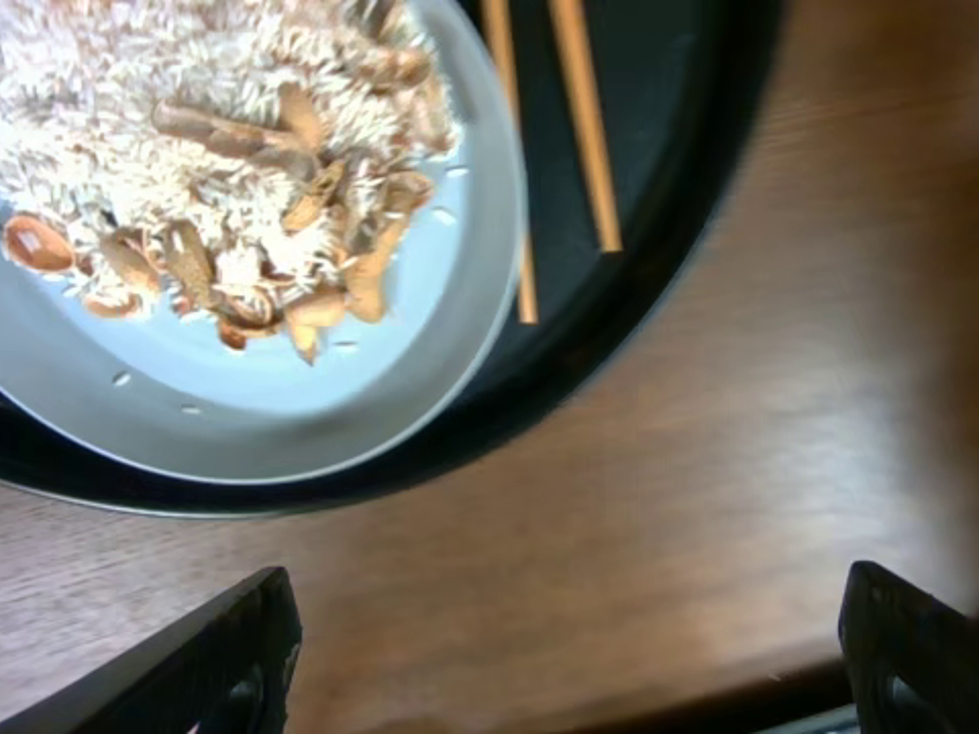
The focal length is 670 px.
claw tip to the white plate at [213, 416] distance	7.5 in
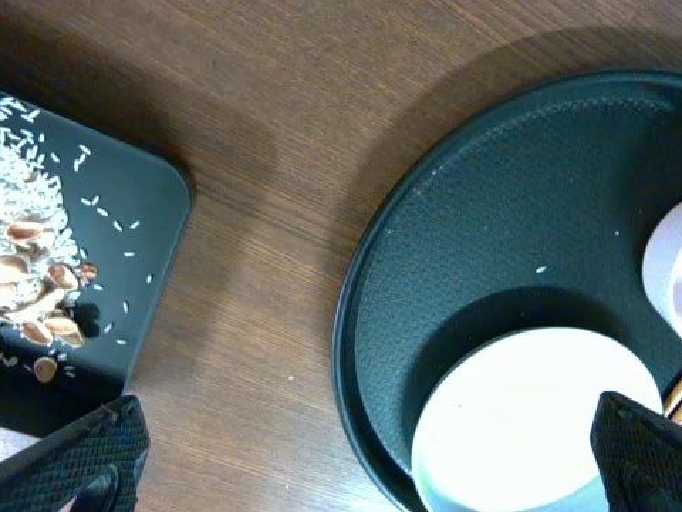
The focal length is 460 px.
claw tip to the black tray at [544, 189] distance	9.9 in
